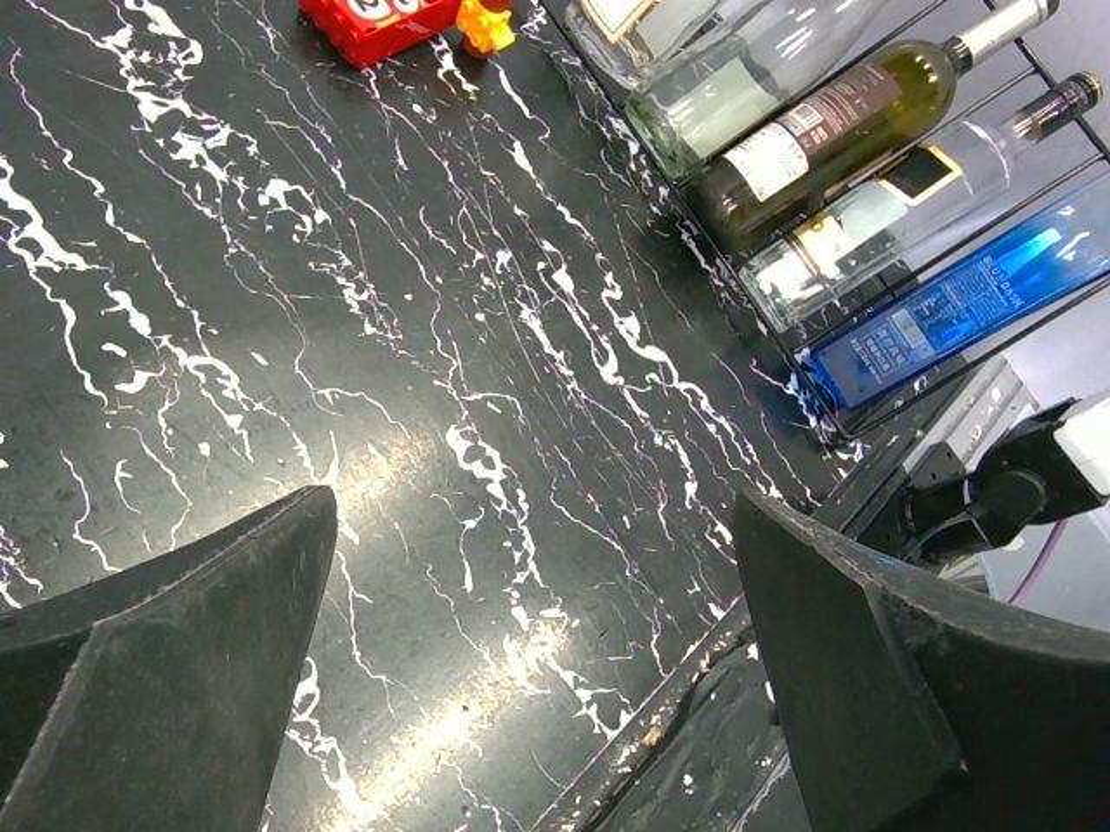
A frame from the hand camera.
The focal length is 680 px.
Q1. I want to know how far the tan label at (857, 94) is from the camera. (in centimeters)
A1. roughly 50.0 centimeters

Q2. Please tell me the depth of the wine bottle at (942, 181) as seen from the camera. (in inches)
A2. roughly 19.5 inches

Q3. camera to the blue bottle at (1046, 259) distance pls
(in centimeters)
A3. roughly 47.4 centimeters

